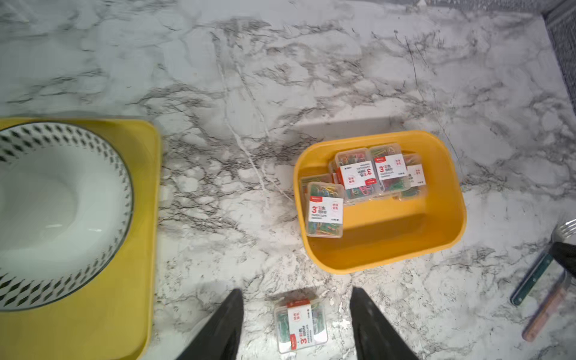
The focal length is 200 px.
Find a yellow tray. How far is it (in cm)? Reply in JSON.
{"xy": [393, 230], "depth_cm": 33.0}
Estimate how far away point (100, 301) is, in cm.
25.4
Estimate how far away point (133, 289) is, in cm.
26.2
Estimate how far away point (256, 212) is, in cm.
30.4
